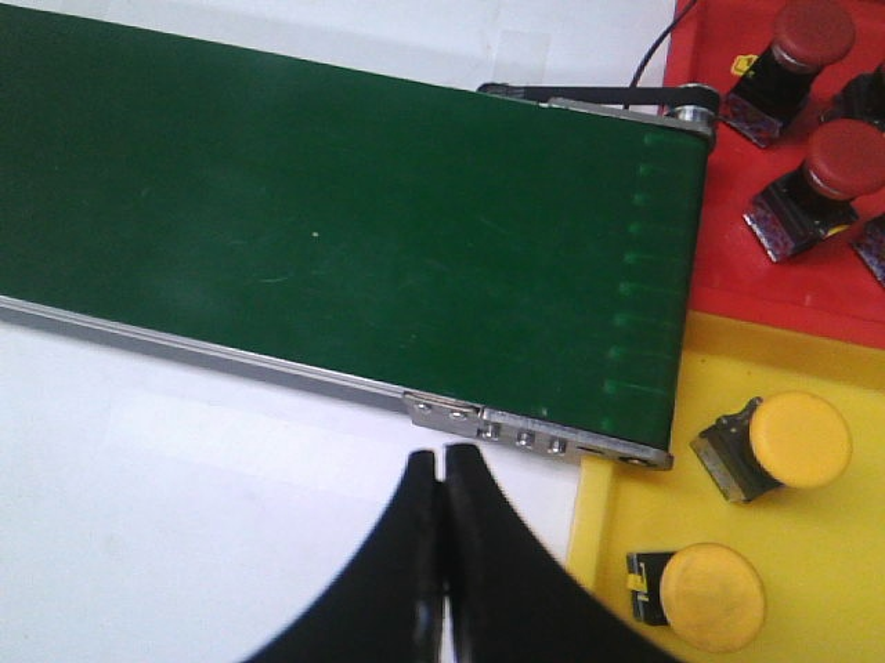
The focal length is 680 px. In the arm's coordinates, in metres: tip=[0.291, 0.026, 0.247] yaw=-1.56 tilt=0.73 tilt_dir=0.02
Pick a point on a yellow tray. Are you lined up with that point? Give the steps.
Yellow tray: pixel (812, 544)
Spot straight below the gripper: (459, 549)
Offset right in the picture ≈ 0.167 m
Offset up in the picture ≈ 0.002 m
Picture right, in the arm's axes = (cos(yaw), sin(yaw)) = (cos(-1.56), sin(-1.56)) = (0.011, -1.000)
Picture up, in the arm's axes = (-sin(yaw), cos(yaw)) = (1.000, 0.011)
Move = offset right × picture right + offset up × picture up = 0.167 × (0.011, -1.000) + 0.002 × (1.000, 0.011) = (0.004, -0.167) m
Target = tip + move = (0.291, 0.026) + (0.004, -0.167) = (0.295, -0.141) m
Length of the move = √(0.004² + (-0.167)²) = 0.167 m
Lined up (within 0.02 m)? 0.167 ≥ 0.02, so no
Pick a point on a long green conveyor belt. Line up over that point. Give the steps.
Long green conveyor belt: pixel (474, 256)
Spot straight below the gripper: (459, 549)
Offset right in the picture ≈ 0.011 m
Offset up in the picture ≈ 0.124 m
Picture right, in the arm's axes = (cos(yaw), sin(yaw)) = (cos(-1.56), sin(-1.56)) = (0.011, -1.000)
Picture up, in the arm's axes = (-sin(yaw), cos(yaw)) = (1.000, 0.011)
Move = offset right × picture right + offset up × picture up = 0.011 × (0.011, -1.000) + 0.124 × (1.000, 0.011) = (0.124, -0.010) m
Target = tip + move = (0.291, 0.026) + (0.124, -0.010) = (0.415, 0.016) m
Length of the move = √(0.124² + (-0.010)²) = 0.124 m
Lined up already (within 0.02 m)? 0.124 ≥ 0.02, so no
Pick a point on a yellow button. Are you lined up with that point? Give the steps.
Yellow button: pixel (711, 587)
Spot straight below the gripper: (459, 549)
Offset right in the picture ≈ 0.093 m
Offset up in the picture ≈ -0.015 m
Picture right, in the arm's axes = (cos(yaw), sin(yaw)) = (cos(-1.56), sin(-1.56)) = (0.011, -1.000)
Picture up, in the arm's axes = (-sin(yaw), cos(yaw)) = (1.000, 0.011)
Move = offset right × picture right + offset up × picture up = 0.093 × (0.011, -1.000) + (-0.015) × (1.000, 0.011) = (-0.014, -0.093) m
Target = tip + move = (0.291, 0.026) + (-0.014, -0.093) = (0.277, -0.067) m
Length of the move = √((-0.014)² + (-0.093)²) = 0.094 m
Lined up (within 0.02 m)? 0.094 ≥ 0.02, so no
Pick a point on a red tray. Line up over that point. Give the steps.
Red tray: pixel (822, 293)
Spot straight below the gripper: (459, 549)
Offset right in the picture ≈ 0.195 m
Offset up in the picture ≈ 0.127 m
Picture right, in the arm's axes = (cos(yaw), sin(yaw)) = (cos(-1.56), sin(-1.56)) = (0.011, -1.000)
Picture up, in the arm's axes = (-sin(yaw), cos(yaw)) = (1.000, 0.011)
Move = offset right × picture right + offset up × picture up = 0.195 × (0.011, -1.000) + 0.127 × (1.000, 0.011) = (0.129, -0.194) m
Target = tip + move = (0.291, 0.026) + (0.129, -0.194) = (0.420, -0.168) m
Length of the move = √(0.129² + (-0.194)²) = 0.233 m
Lined up already (within 0.02 m)? 0.233 ≥ 0.02, so no
